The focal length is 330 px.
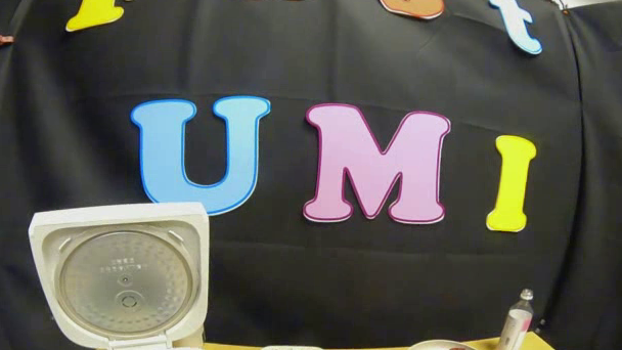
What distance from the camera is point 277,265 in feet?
2.43

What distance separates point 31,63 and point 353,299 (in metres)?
1.17

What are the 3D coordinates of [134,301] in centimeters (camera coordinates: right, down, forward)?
(-25.8, 20.3, 39.3)

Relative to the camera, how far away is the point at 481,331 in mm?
778

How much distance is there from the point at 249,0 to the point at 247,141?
0.44 m

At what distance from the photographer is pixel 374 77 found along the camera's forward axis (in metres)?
0.76

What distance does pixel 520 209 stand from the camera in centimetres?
78.8

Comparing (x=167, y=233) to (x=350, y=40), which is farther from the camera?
(x=350, y=40)

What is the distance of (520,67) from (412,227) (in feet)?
2.11

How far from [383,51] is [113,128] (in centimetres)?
70.4

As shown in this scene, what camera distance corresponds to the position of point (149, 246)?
39.5 centimetres

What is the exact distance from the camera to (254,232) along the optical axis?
74.1 centimetres

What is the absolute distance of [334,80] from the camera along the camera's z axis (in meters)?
0.76

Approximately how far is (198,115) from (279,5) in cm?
39.1

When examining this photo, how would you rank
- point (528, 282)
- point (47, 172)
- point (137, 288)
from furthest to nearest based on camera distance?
point (528, 282), point (47, 172), point (137, 288)

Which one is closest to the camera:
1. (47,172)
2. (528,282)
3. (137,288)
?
(137,288)

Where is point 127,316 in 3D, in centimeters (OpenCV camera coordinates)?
(-27.3, 23.2, 38.7)

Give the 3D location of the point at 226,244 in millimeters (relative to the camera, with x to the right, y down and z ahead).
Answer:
(-198, 182, 733)

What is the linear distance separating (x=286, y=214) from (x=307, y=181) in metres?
0.10

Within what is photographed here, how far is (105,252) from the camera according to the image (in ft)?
1.19

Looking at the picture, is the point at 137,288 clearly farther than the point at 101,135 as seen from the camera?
No

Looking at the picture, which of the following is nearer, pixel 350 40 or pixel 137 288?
pixel 137 288

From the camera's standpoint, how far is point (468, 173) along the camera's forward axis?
775 millimetres
